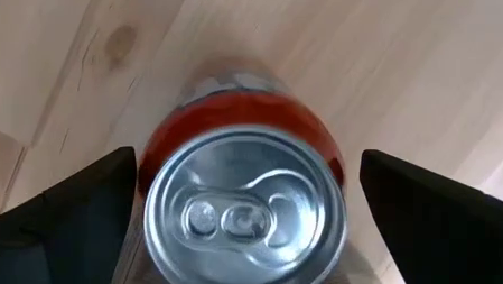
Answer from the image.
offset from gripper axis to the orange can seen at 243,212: 0.005 metres left, then 0.006 metres down.
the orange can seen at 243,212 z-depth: 0.097 metres.
